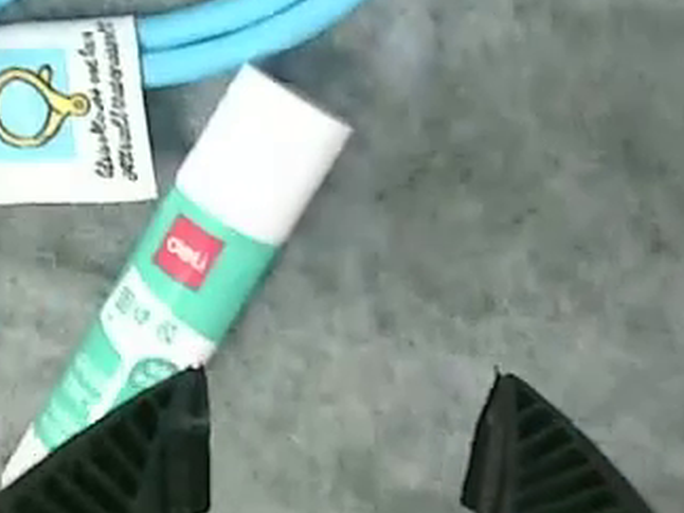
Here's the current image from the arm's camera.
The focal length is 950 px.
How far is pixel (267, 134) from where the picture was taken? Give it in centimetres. 15.3 centimetres
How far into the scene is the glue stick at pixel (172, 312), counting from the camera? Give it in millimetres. 157 millimetres
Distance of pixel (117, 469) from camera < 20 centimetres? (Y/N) Y
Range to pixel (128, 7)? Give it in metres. 0.160 metres
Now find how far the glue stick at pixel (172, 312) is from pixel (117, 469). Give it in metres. 0.050 metres
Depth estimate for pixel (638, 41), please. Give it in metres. 0.167 metres
